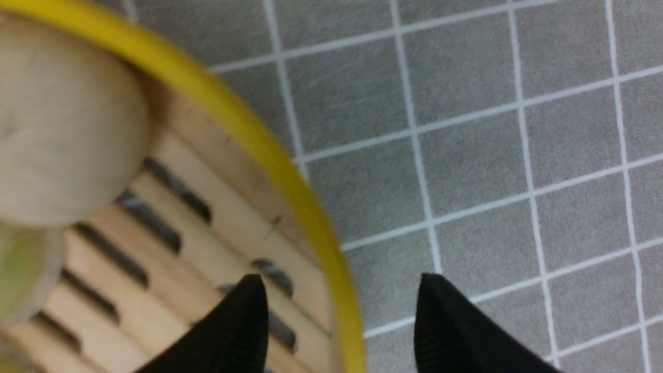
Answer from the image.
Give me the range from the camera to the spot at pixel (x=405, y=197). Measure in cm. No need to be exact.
Approx. 19cm

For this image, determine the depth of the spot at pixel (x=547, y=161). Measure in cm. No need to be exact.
Approx. 20cm

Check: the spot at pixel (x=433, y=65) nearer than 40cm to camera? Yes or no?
Yes

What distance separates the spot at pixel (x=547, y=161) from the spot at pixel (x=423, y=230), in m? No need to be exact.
Approx. 0.06m

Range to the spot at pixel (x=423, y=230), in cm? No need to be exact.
Approx. 20cm

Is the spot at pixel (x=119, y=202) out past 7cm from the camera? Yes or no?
Yes

